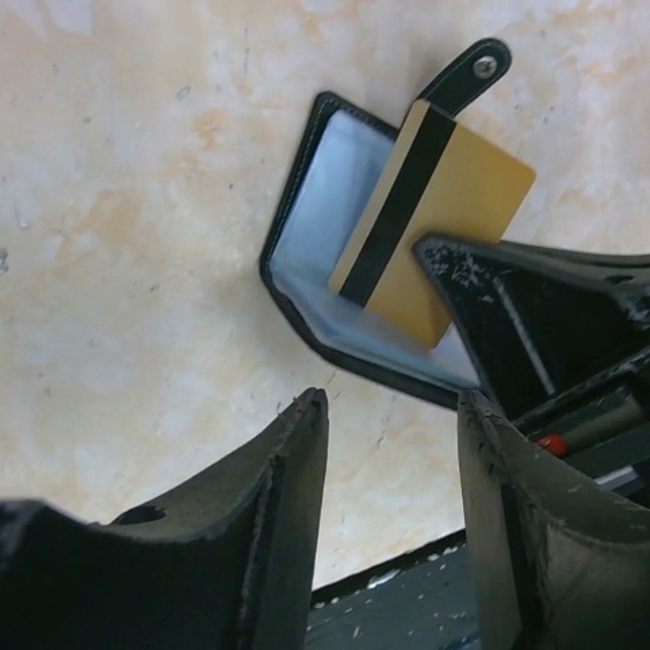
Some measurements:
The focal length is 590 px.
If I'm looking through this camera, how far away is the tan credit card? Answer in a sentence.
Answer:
Measured from the camera, the tan credit card is 8.5 inches away.
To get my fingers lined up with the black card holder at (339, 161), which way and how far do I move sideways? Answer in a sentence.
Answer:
The left-right offset of the black card holder with respect to the end effector is 0.8 inches left.
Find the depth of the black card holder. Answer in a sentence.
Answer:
Relative to the camera, the black card holder sits at a depth of 9.5 inches.
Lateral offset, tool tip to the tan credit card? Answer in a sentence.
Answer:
I need to move sideways to line up with the tan credit card, and the move is 0.9 inches right.
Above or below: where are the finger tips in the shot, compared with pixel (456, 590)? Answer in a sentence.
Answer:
The finger tips appear above pixel (456, 590) in the shot.
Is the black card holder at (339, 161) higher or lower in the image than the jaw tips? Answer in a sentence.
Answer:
The black card holder at (339, 161) is higher in the image.
